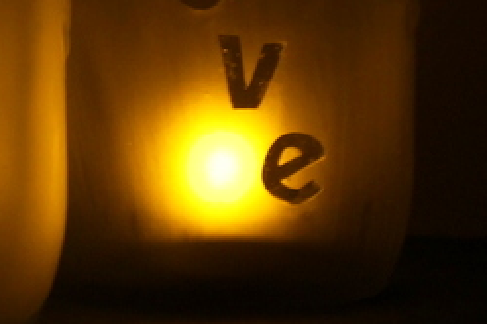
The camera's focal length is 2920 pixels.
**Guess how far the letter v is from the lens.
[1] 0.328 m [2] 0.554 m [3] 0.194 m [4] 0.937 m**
2

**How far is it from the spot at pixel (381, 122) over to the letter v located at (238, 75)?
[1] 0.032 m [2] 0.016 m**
1

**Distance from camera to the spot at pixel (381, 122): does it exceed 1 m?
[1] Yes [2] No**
2

